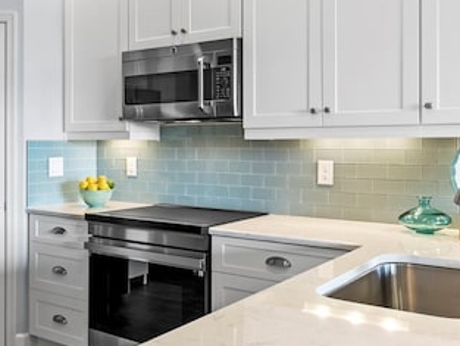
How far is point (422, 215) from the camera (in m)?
2.500
